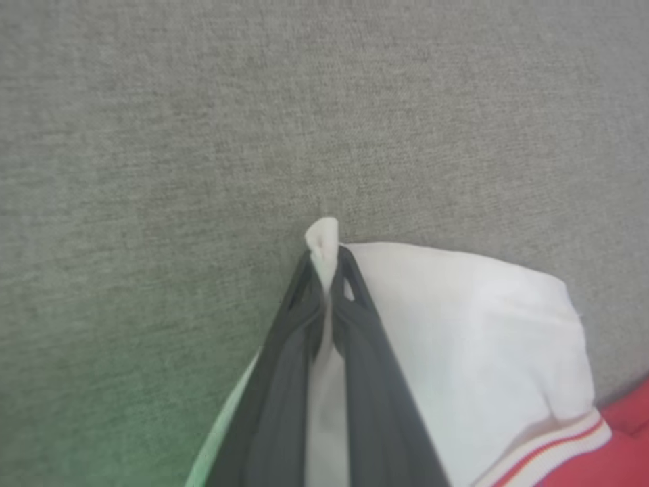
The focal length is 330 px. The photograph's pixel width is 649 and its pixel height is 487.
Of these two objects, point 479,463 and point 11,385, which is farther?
point 479,463

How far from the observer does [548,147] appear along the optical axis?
14.5 cm

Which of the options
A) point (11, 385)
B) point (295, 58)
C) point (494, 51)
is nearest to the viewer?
point (11, 385)

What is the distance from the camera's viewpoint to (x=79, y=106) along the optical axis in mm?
103

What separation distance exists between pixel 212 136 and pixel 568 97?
166mm

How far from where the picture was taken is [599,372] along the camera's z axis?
0.145 m

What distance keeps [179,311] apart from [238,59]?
0.287 ft

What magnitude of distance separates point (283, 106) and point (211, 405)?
0.102 m

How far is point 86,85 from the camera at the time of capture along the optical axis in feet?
0.341

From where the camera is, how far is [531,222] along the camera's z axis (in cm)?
13.9

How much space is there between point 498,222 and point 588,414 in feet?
0.301

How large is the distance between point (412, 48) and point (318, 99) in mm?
49

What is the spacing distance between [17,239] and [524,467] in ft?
0.616

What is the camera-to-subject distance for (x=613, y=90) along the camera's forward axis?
16.1cm

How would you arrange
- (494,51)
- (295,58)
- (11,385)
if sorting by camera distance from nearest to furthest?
(11,385) < (295,58) < (494,51)

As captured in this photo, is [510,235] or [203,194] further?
[510,235]

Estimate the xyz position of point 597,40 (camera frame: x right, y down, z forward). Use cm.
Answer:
(14.9, -11.1, 16.2)

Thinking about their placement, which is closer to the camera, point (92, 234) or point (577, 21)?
point (92, 234)

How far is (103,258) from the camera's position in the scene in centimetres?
10.1

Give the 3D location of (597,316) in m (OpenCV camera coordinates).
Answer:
(0.128, 0.035, 0.146)

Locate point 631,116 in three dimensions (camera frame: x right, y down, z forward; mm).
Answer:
(168, -69, 163)

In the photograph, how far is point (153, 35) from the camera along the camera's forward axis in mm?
110

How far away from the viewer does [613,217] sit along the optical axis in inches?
6.00
